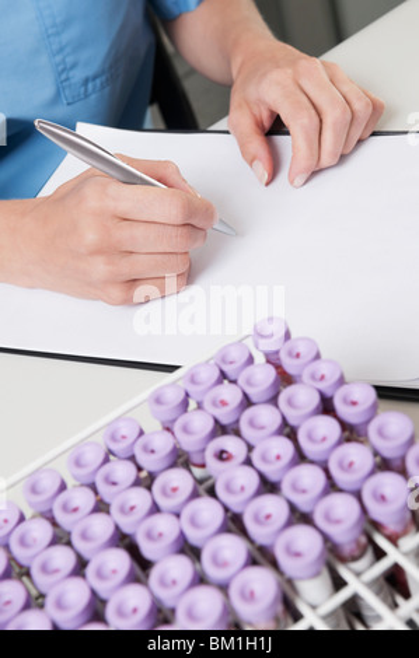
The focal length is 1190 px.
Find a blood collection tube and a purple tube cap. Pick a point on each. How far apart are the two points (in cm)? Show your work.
Blood collection tube: pixel (351, 545), depth: about 46.3 cm
Purple tube cap: pixel (255, 595), depth: about 45.2 cm
Gap in the image plane: about 4.1 cm
Depth gap = 46.3 - 45.2 = 1.1 cm
Straight-line distance = sqrt(gap in the image plane^2 + depth gap^2) = sqrt(4.1^2 + 1.1^2) = 4.2 cm
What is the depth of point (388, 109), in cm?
76.4
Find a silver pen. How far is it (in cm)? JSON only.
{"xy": [104, 160], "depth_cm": 64.8}
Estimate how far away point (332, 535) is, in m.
0.458
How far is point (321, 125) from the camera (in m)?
0.731
